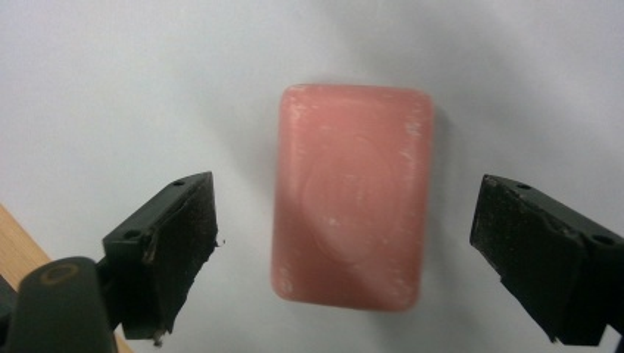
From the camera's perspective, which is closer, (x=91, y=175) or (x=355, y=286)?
(x=355, y=286)

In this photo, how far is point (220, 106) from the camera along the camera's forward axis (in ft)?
0.456

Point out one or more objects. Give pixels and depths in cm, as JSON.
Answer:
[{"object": "pink soap bar", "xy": [351, 196], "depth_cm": 10.8}]

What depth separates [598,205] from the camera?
130 mm

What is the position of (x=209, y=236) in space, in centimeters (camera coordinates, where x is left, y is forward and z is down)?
(2.8, 8.9, 1.7)

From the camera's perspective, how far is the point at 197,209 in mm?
80

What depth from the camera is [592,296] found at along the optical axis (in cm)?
6.0

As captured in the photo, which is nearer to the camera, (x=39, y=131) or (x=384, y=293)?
(x=384, y=293)

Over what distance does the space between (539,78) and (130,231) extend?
15.3 centimetres

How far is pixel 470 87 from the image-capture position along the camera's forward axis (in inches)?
5.16

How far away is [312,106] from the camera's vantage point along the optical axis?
0.362 feet

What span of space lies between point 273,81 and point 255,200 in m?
0.052

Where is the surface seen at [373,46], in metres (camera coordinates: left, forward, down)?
(-0.026, 0.133, -0.054)

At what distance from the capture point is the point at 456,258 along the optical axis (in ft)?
0.446

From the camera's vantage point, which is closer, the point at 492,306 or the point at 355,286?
the point at 355,286

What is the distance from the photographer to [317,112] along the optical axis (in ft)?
0.361

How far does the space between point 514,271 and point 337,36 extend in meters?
0.106

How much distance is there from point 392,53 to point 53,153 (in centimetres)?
15.8
